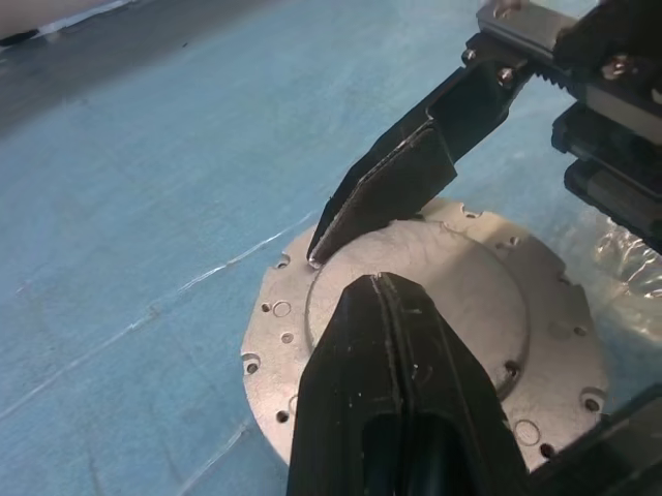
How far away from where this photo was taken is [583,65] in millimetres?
88

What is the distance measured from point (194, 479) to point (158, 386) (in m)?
0.037

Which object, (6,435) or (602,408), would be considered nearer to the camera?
(602,408)

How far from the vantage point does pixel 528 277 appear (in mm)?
110

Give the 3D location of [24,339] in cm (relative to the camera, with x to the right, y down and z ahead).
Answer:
(-13.2, 3.8, 17.0)

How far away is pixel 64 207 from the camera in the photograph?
227 millimetres

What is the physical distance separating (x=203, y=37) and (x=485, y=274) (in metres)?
0.349

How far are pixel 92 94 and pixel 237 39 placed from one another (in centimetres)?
12.3

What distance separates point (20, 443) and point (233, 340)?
0.081 meters

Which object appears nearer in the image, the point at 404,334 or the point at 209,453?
the point at 404,334

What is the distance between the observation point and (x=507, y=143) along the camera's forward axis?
20.1 centimetres

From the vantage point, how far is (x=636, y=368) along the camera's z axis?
12.5cm

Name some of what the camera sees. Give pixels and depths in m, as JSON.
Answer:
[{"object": "motor housing", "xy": [478, 301], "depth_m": 0.104}]

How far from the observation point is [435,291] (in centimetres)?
10.7

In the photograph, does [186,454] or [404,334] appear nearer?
[404,334]

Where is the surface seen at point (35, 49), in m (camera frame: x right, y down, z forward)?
(-0.303, -0.204, 0.406)

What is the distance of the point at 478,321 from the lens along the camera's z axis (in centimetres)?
10.1

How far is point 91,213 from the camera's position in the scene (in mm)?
219
